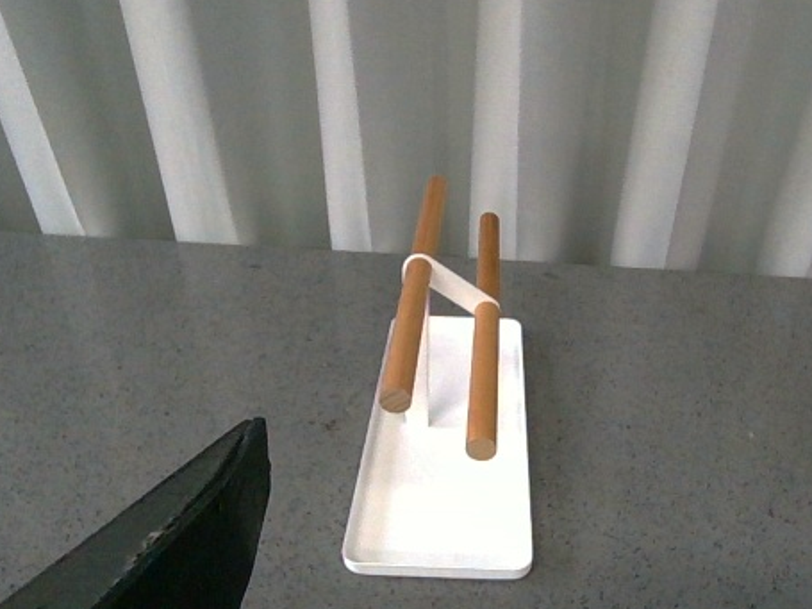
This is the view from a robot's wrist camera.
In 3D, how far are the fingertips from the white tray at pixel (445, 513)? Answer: Looks like 34.7cm.
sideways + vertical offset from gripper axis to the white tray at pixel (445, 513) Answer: Go 3.5cm to the left and 25.7cm down.
